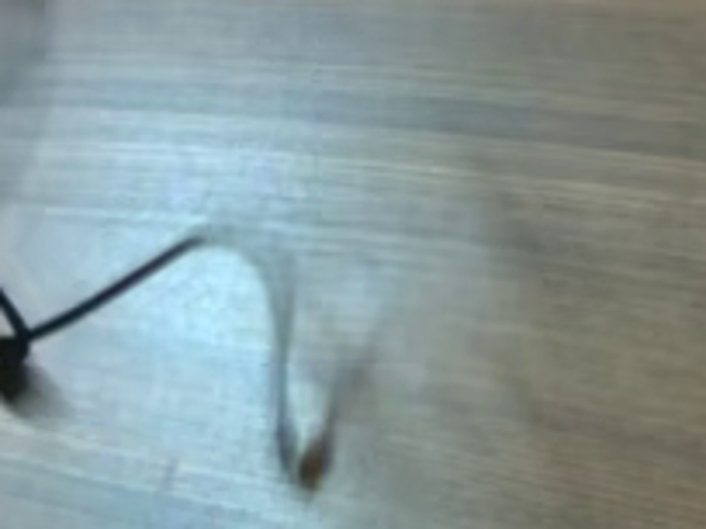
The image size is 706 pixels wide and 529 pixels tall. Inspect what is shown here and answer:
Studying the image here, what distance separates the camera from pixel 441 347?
0.403m

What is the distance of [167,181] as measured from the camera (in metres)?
0.478

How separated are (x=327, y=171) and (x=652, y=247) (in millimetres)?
133

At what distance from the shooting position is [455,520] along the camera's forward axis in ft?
1.259

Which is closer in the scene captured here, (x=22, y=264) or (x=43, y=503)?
(x=43, y=503)

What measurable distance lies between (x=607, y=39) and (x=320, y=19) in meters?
0.120

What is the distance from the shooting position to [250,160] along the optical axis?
46.2cm

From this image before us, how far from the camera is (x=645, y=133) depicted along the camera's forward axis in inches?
15.34

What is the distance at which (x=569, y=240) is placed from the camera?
15.43 inches

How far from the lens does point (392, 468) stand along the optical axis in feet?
1.310

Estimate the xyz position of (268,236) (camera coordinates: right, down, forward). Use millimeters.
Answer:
(-30, -10, 449)

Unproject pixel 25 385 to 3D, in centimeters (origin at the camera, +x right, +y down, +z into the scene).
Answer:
(-13.1, 5.1, 48.3)

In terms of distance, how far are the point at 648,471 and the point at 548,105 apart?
0.139 m

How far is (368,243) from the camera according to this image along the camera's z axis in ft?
1.404

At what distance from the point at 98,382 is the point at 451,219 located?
16.0cm

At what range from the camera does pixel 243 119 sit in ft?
1.537

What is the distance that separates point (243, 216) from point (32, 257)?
0.333 ft

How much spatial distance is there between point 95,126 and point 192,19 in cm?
6.1

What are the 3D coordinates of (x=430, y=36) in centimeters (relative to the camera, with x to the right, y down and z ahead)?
(3.2, -8.6, 44.0)
